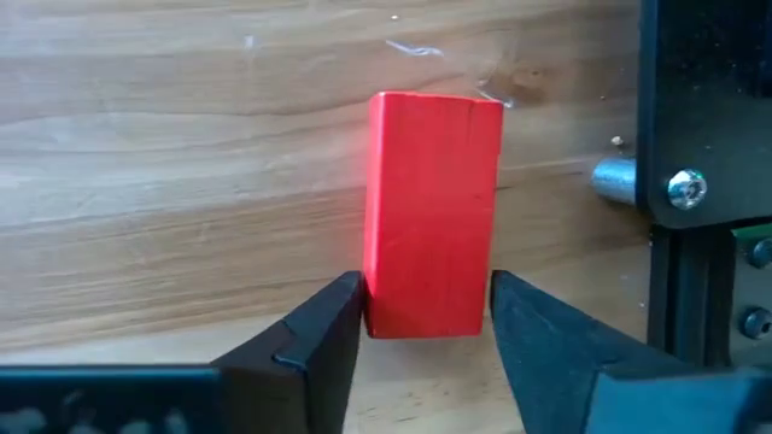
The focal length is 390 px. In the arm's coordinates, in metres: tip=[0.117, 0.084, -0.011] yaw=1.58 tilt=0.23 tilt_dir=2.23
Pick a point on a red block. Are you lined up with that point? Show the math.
Red block: at (436, 132)
Going straight down, the gripper lands at: (432, 284)
Gap right in the image ~ -0.003 m
Gap up in the image ~ 0.042 m
Image right, in the arm's axes = (cos(yaw), sin(yaw)) = (cos(1.58), sin(1.58)) = (-0.009, 1.000)
Image up, in the arm's axes = (-sin(yaw), cos(yaw)) = (-1.000, -0.009)
Move = gap right * image right + gap up * image up = -0.003 * (-0.009, 1.000) + 0.042 * (-1.000, -0.009) = (-0.042, -0.003) m
Goal = tip + move = (0.117, 0.084) + (-0.042, -0.003) = (0.075, 0.081) m
Length of the move = sqrt((-0.042)**2 + (-0.003)**2) = 0.042 m
Lined up (within 0.02 m)? 0.042 >= 0.02, so no
